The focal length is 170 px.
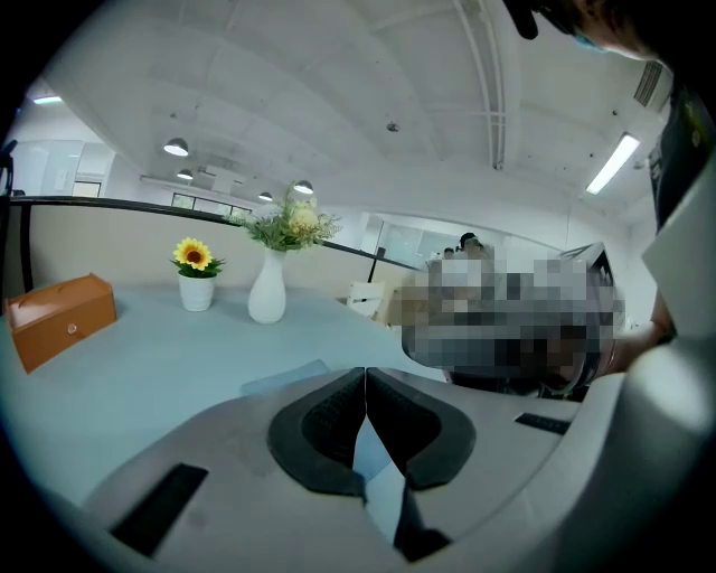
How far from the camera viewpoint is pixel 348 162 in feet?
13.355

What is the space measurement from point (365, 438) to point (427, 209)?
3.841 metres

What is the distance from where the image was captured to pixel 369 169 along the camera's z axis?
12.979 feet

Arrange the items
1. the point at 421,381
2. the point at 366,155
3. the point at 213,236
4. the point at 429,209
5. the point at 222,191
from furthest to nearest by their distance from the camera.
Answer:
1. the point at 222,191
2. the point at 366,155
3. the point at 429,209
4. the point at 213,236
5. the point at 421,381

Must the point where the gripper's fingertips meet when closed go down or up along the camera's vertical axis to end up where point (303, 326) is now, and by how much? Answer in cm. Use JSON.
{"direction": "down", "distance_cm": 6.5}

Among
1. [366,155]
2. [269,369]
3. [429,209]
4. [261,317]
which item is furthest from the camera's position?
[366,155]

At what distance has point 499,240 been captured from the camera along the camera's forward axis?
2715 millimetres

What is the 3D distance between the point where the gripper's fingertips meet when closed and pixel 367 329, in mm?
483

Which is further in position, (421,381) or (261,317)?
(261,317)

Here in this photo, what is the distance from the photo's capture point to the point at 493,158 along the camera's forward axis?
217.7 centimetres

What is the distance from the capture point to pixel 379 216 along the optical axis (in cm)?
486.7

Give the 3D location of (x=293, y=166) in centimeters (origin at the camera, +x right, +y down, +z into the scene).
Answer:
(-204.6, -360.6, 423.7)

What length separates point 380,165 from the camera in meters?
3.779

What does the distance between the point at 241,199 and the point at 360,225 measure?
13.872ft

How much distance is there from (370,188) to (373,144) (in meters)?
1.062

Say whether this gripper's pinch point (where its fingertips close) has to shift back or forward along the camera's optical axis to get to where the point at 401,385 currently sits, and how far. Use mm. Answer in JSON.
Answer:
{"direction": "back", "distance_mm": 29}

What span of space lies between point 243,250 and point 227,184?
621.9 centimetres

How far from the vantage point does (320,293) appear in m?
0.836

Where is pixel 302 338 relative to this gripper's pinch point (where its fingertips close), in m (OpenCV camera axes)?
(-0.162, 0.082, 0.305)

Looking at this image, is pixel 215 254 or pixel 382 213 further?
pixel 382 213

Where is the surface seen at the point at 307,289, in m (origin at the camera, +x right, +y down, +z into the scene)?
(-0.280, 0.014, 0.838)

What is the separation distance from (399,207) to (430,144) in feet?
4.937

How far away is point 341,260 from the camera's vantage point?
1.027 metres

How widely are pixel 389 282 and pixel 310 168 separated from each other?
4827mm

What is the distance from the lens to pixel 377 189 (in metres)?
3.869

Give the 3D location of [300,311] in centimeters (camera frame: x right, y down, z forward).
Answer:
(-21.5, 8.8, 56.6)

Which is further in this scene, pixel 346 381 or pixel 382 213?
pixel 382 213
